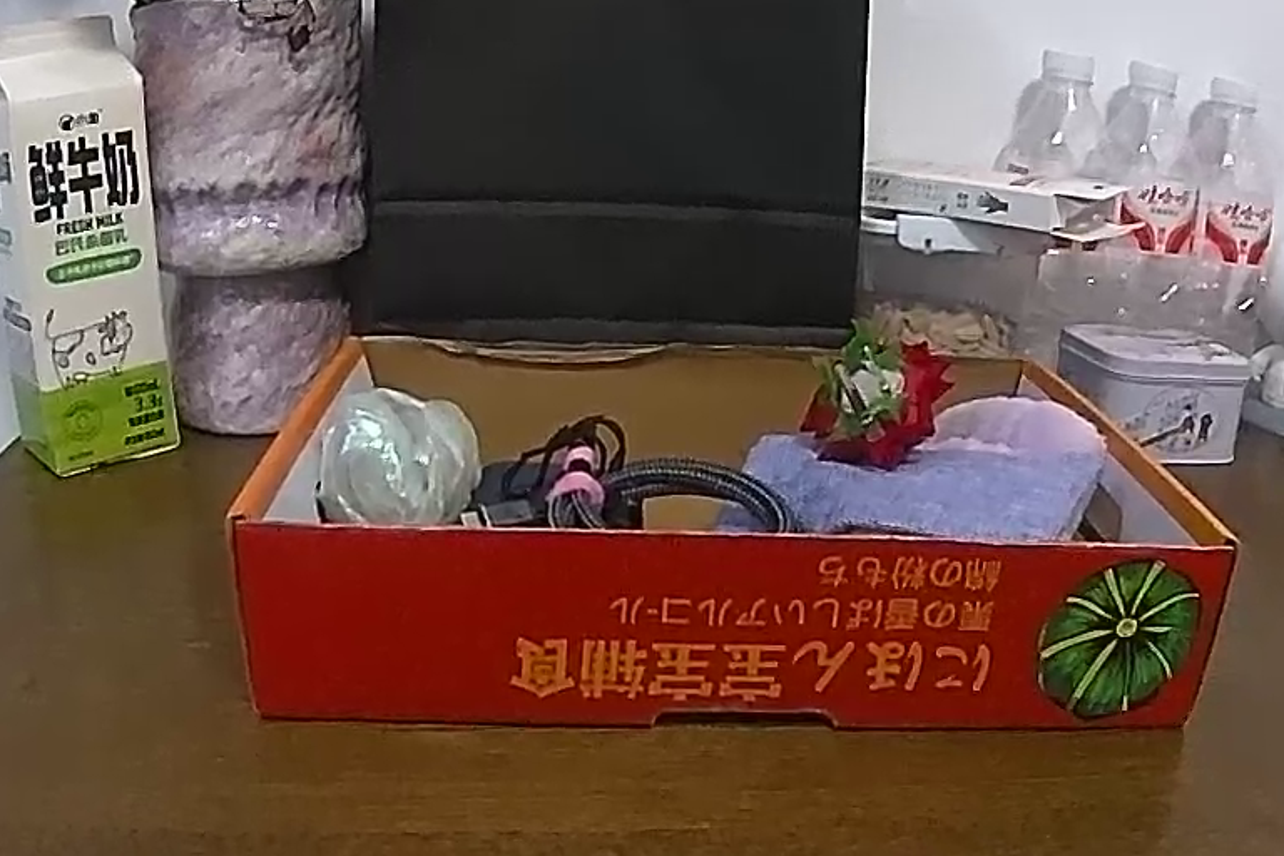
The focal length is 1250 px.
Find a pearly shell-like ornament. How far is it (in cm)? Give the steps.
Location: (395, 458)
Opposite edges: (319, 451), (481, 468)
Apparent size = sqrt((481 - 319)**2 + (468 - 451)**2) = 163 px
Real size ~ 6.1 cm
Depth = focal length * real size / apparent size = 1250 * 6.1 / 163 = 46.8 cm
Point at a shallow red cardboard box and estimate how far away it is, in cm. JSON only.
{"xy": [729, 642], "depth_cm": 38.7}
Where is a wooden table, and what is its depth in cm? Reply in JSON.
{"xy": [554, 818], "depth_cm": 36.2}
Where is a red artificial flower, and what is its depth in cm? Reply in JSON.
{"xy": [871, 392], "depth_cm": 46.4}
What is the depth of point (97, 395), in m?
0.61
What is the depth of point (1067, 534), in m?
0.40
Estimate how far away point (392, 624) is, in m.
0.39
